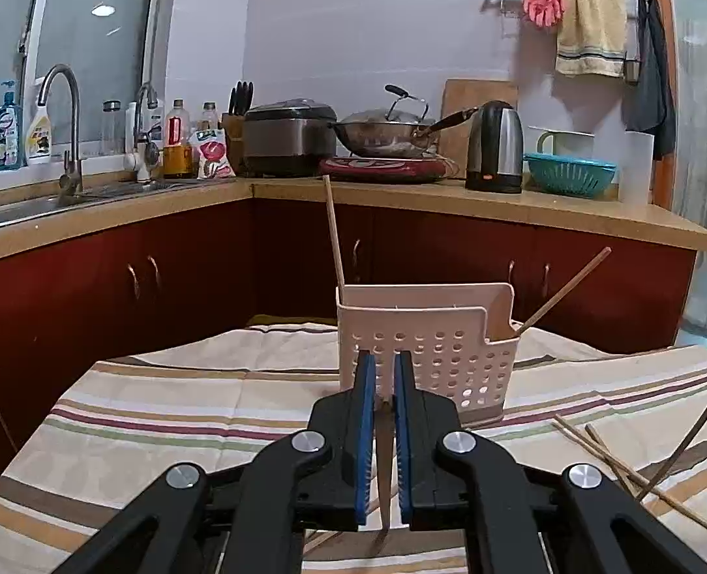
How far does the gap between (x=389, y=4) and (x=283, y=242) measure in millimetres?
1000

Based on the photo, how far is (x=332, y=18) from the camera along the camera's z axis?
1.350 m

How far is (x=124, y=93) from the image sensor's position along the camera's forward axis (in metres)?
1.253

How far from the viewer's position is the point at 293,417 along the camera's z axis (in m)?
0.428

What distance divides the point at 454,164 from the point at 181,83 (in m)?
1.093

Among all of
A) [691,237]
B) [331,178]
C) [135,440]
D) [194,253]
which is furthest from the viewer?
[331,178]

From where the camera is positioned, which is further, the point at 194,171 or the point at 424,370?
the point at 194,171

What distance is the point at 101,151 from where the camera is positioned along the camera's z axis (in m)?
1.189

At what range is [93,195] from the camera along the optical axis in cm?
83.5

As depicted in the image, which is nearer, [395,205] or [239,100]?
[395,205]

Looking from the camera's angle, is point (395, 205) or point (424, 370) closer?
point (424, 370)

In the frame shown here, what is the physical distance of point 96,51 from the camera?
1.080m

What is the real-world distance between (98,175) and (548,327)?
54.61 inches

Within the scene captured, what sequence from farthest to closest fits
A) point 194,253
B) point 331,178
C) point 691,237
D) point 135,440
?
point 331,178 → point 194,253 → point 691,237 → point 135,440

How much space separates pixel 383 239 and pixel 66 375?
2.430 ft

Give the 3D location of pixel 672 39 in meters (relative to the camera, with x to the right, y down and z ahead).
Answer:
(1.015, -0.794, 0.798)

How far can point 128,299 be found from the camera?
0.736 meters

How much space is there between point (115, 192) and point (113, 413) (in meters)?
0.717

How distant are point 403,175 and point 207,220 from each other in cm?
50.0

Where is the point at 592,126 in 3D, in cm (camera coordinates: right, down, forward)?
(77.3, -52.0, 106.5)

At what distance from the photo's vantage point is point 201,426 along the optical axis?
40.0 centimetres

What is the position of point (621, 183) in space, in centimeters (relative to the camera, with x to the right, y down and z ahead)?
(77.3, -29.4, 95.1)

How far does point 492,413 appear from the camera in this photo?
411mm
